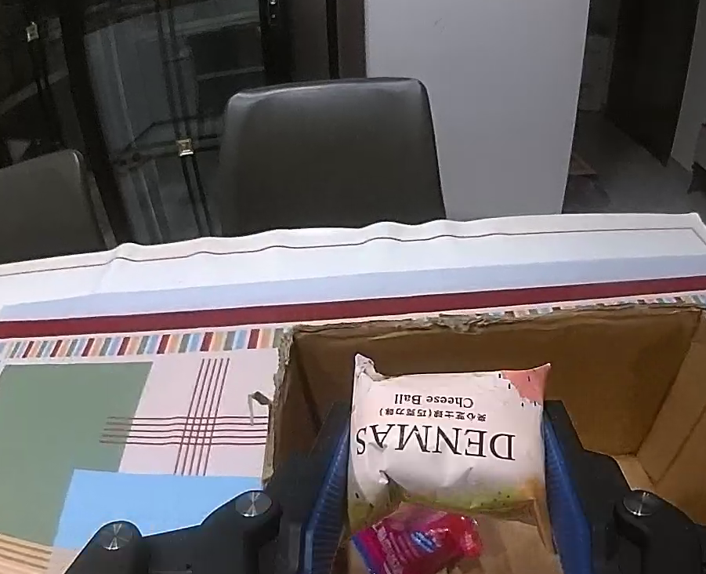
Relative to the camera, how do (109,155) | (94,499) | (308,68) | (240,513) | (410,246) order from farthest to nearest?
(109,155) → (308,68) → (410,246) → (94,499) → (240,513)

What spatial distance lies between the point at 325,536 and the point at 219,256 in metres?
0.527

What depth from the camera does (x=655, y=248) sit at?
19.97 inches

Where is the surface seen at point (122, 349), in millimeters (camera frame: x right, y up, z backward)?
(-243, -62, -460)

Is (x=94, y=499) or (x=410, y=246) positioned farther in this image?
(x=410, y=246)

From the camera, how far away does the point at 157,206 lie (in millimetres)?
1586

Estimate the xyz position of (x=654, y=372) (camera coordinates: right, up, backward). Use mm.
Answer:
(177, -52, -243)

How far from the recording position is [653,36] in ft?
7.422

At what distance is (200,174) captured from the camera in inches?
59.29

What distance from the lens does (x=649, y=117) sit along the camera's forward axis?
2.467m

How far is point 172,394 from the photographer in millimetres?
406

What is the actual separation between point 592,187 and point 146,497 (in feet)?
6.016

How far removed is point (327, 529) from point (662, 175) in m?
2.850

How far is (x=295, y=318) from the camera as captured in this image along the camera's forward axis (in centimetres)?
47.4

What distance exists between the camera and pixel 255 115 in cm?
80.3

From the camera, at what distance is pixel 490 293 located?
0.473m

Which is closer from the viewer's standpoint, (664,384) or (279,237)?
(664,384)

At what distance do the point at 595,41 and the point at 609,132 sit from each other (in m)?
0.690

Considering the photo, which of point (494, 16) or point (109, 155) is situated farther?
point (109, 155)

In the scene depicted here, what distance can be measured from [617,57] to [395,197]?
116.15 inches

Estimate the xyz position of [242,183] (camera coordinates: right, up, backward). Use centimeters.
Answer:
(-20.0, 18.0, -82.9)

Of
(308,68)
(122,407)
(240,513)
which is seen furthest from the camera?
(308,68)

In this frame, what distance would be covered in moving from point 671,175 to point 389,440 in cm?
285.9
